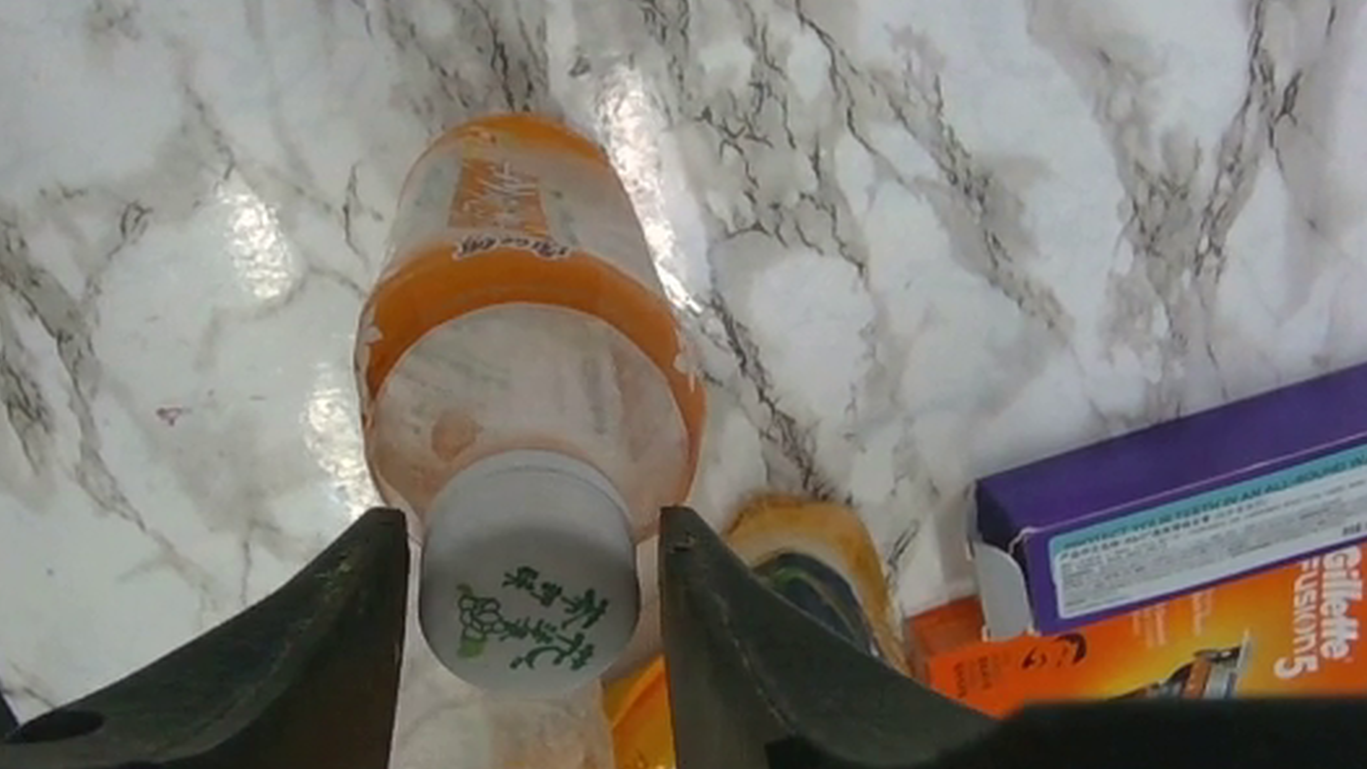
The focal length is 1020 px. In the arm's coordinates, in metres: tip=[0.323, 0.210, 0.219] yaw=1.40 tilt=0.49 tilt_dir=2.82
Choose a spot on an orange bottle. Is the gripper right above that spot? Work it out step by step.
Orange bottle: pixel (528, 380)
Spot straight below the gripper: (531, 527)
Error right in the image ≈ 0.000 m
Error up in the image ≈ 0.017 m
Image right, in the arm's axes = (cos(yaw), sin(yaw)) = (cos(1.40), sin(1.40)) = (0.170, 0.985)
Image up, in the arm's axes = (-sin(yaw), cos(yaw)) = (-0.985, 0.170)
Move = error right · image right + error up · image up = 0.000 · (0.170, 0.985) + 0.017 · (-0.985, 0.170) = (-0.017, 0.003) m
Goal = tip + move = (0.323, 0.210) + (-0.017, 0.003) = (0.306, 0.213) m
Distance to move = √((-0.017)² + 0.003²) = 0.017 m
Lined up (within 0.02 m)? 0.017 < 0.02, so yes
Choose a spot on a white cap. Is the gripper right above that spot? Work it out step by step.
White cap: pixel (528, 544)
Spot straight below the gripper: (531, 527)
Error right in the image ≈ -0.001 m
Error up in the image ≈ 0.008 m
Image right, in the arm's axes = (cos(yaw), sin(yaw)) = (cos(1.40), sin(1.40)) = (0.170, 0.985)
Image up, in the arm's axes = (-sin(yaw), cos(yaw)) = (-0.985, 0.170)
Move = error right · image right + error up · image up = -0.001 · (0.170, 0.985) + 0.008 · (-0.985, 0.170) = (-0.008, 0.000) m
Goal = tip + move = (0.323, 0.210) + (-0.008, 0.000) = (0.315, 0.210) m
Distance to move = √((-0.008)² + 0.000²) = 0.008 m
Lined up (within 0.02 m)? 0.008 < 0.02, so yes
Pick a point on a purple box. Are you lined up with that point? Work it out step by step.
Purple box: pixel (1238, 489)
Spot straight below the gripper: (531, 527)
Error right in the image ≈ 0.251 m
Error up in the image ≈ -0.091 m (as if seen from straight overhead; perspective puts the point's pixel above the landing spot)
Image right, in the arm's axes = (cos(yaw), sin(yaw)) = (cos(1.40), sin(1.40)) = (0.170, 0.985)
Image up, in the arm's axes = (-sin(yaw), cos(yaw)) = (-0.985, 0.170)
Move = error right · image right + error up · image up = 0.251 · (0.170, 0.985) + (-0.091) · (-0.985, 0.170) = (0.132, 0.232) m
Goal = tip + move = (0.323, 0.210) + (0.132, 0.232) = (0.455, 0.442) m
Distance to move = √(0.132² + 0.232²) = 0.267 m
Lined up (within 0.02 m)? 0.267 ≥ 0.02, so no
